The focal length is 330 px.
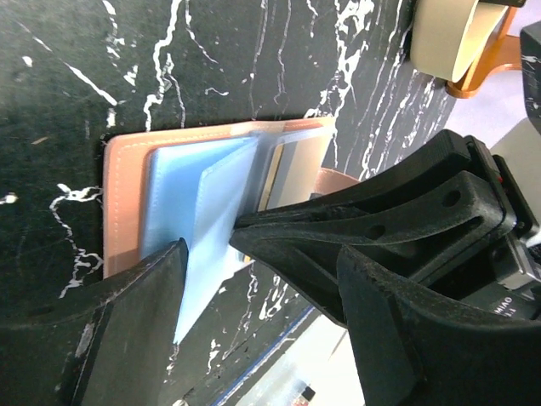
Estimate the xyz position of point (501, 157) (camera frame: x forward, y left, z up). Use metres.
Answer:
(0.153, -0.105, 0.021)

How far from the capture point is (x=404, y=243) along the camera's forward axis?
0.466 feet

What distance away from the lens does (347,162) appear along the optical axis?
1.004 feet

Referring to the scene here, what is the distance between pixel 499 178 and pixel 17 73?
0.173 meters

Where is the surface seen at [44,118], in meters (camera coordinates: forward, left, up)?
(0.092, 0.064, 0.024)

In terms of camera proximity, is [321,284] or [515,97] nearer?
[321,284]

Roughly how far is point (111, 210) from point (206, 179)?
4.0cm

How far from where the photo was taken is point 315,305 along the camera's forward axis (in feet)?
0.600

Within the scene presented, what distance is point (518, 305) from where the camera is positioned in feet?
0.463

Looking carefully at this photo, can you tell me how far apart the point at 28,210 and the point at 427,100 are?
1.510 feet

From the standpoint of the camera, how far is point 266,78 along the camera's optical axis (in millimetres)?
162

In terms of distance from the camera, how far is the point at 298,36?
0.166m

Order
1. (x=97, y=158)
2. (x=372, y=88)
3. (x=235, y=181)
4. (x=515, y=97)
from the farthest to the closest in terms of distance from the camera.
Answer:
(x=515, y=97) → (x=372, y=88) → (x=235, y=181) → (x=97, y=158)

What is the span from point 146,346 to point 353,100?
0.724 ft

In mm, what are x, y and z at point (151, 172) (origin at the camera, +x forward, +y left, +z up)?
(122, 44, 11)

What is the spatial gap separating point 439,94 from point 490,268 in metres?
0.421

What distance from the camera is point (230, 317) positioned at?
25.7 cm

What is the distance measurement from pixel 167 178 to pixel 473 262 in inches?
4.98

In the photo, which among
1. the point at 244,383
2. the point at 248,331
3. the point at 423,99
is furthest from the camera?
the point at 423,99

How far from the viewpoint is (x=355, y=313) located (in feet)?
0.376

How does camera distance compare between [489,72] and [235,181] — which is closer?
[235,181]

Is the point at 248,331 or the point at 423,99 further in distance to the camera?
the point at 423,99

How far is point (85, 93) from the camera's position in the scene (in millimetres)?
98
